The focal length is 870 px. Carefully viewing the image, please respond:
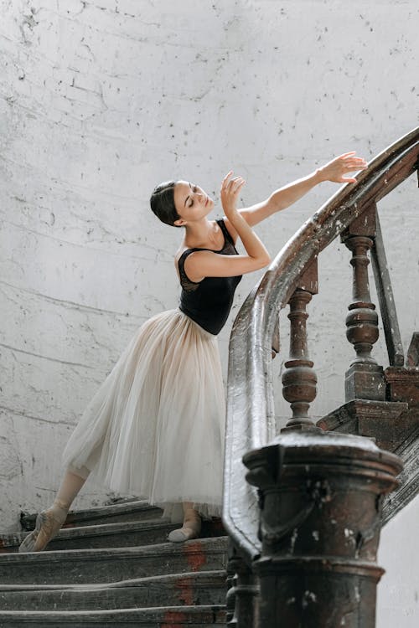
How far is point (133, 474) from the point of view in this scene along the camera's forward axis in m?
3.01

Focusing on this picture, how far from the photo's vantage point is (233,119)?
5422 millimetres

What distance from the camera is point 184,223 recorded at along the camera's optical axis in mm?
3201

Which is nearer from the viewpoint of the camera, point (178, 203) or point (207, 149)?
point (178, 203)

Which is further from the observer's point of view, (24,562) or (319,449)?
(24,562)

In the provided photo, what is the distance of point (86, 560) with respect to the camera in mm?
3006

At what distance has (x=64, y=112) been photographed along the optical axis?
5098 mm

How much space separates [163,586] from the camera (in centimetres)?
260

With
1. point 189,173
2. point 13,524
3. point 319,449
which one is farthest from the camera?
point 189,173

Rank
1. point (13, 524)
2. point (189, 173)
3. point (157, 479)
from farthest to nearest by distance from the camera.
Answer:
point (189, 173)
point (13, 524)
point (157, 479)

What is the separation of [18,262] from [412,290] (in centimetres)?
226

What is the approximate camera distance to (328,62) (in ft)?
17.6

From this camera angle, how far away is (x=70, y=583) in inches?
119

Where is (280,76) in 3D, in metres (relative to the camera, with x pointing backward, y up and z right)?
(-5.42, 1.48, 0.44)

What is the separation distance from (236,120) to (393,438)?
10.2ft

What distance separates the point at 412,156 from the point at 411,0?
107 inches

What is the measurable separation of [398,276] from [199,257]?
2.36 metres

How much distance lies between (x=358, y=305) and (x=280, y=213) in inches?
98.5

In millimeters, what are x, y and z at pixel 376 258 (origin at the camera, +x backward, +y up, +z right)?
(-2992, 192, 577)

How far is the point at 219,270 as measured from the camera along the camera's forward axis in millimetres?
2992

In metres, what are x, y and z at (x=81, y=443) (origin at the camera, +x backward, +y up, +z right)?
(-3.23, -0.48, -0.48)

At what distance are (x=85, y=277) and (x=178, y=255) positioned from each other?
1.96m

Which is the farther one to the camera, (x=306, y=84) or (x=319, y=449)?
(x=306, y=84)
